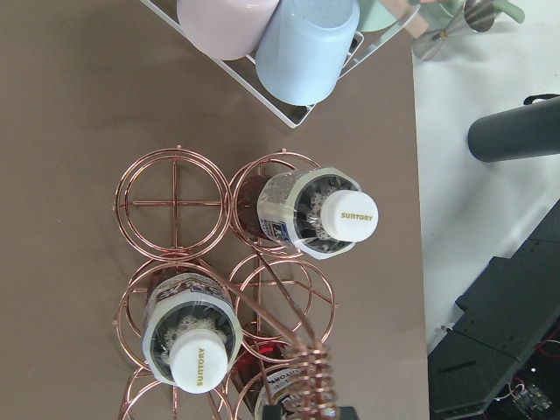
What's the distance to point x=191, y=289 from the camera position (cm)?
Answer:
approx. 26.5 centimeters
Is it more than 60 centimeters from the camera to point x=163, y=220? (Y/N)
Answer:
N
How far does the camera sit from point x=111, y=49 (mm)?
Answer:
approx. 403 millimeters
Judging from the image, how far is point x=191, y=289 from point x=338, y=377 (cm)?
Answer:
approx. 28.2 centimeters
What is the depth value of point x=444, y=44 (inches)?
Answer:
approx. 24.2 inches
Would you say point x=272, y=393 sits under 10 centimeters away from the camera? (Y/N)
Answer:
N
